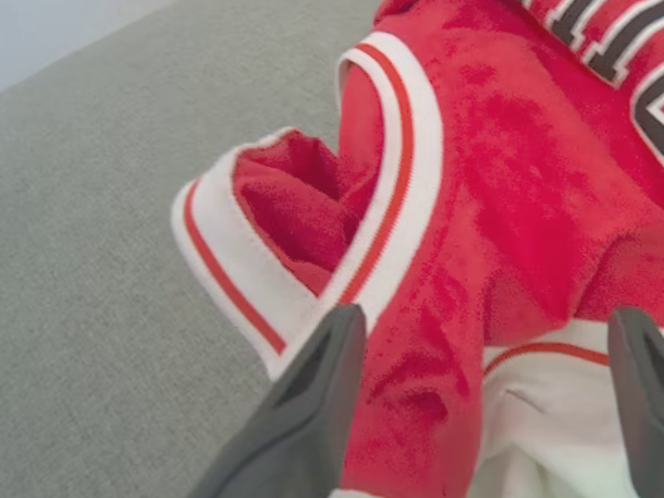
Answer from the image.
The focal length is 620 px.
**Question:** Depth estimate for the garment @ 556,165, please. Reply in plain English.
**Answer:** The distance from the camera to the garment @ 556,165 is 14.6 cm.

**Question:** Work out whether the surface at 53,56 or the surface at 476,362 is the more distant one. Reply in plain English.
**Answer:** Between the surface at 476,362 and the surface at 53,56, the one that lies farther from the camera is the surface at 53,56.

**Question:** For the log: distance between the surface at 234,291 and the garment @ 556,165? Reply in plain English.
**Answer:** The garment @ 556,165 lies at a distance from the surface at 234,291 of about 8.2 cm.

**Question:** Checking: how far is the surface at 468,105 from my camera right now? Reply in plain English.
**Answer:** Seen from the camera, the surface at 468,105 lies at a depth of 16.0 cm.

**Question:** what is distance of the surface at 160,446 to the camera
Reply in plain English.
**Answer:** The depth of the surface at 160,446 is 24.3 cm.

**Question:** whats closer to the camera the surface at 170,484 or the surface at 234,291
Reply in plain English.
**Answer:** When the surface at 170,484 and the surface at 234,291 are compared by distance to the camera, the closer is the surface at 234,291.

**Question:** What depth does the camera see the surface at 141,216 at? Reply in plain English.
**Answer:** The camera depth at the surface at 141,216 is 32.3 cm.

